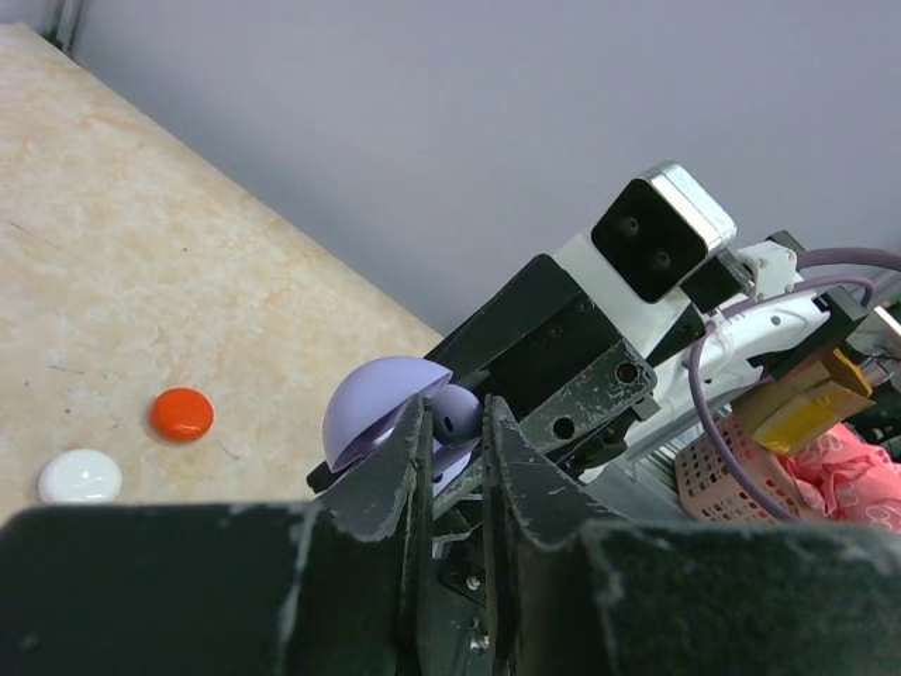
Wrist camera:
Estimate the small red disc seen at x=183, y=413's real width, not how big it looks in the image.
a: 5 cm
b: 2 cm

a

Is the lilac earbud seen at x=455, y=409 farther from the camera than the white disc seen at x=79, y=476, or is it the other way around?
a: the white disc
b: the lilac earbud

a

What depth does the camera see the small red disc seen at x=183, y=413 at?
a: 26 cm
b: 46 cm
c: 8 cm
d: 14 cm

b

